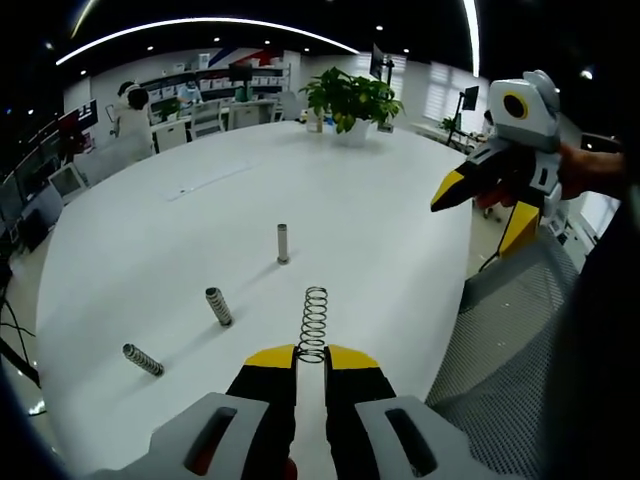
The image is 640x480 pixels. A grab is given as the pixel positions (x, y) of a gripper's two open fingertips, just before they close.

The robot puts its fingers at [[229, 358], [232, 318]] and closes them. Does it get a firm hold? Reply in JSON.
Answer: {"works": false, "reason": "finger_hits_object"}

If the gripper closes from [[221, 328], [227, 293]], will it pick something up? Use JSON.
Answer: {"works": true}

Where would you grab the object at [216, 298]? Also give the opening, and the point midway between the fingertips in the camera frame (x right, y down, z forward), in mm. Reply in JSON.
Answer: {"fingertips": [[205, 317], [236, 301]], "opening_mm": 38, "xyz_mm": [-95, 61, 192]}

